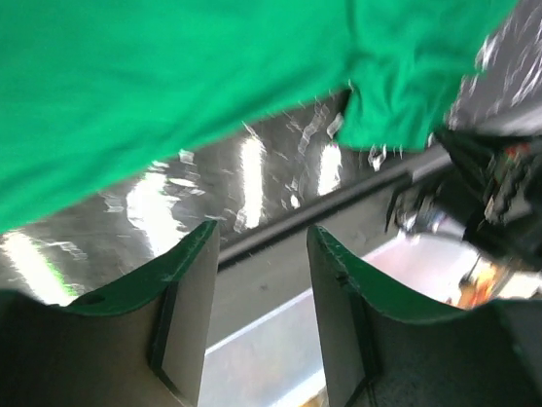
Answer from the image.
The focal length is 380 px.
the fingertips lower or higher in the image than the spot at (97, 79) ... lower
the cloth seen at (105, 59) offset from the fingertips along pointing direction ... 8.7 centimetres
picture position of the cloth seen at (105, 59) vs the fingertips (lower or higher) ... higher
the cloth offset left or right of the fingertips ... 8.0 centimetres left
